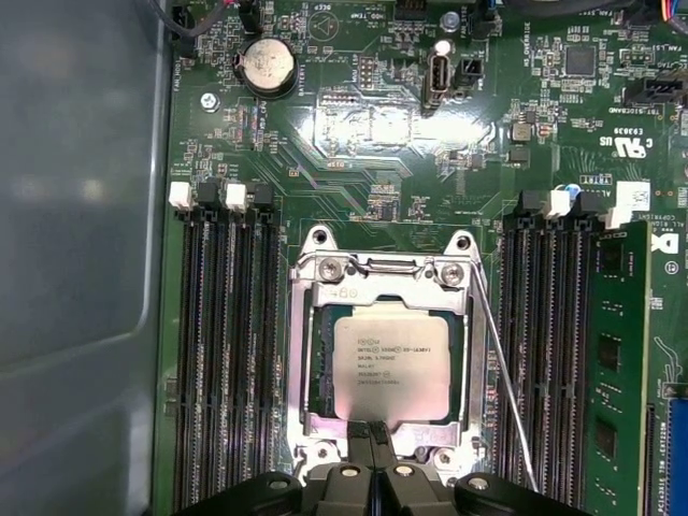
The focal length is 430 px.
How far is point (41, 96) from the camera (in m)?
0.105
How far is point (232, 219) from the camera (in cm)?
15.9
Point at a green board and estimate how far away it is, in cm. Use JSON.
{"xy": [352, 158], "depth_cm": 16.8}
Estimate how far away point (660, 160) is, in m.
0.165
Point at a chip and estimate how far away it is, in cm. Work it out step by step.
Position in the image: (578, 56)
Endpoints: (565, 61), (595, 61)
Size in pixels = 595 - 565 = 30 px
True size ≈ 1.1 cm
Depth = focal length · true size / size in pixels = 430 · 1.1 / 30 = 15.8 cm
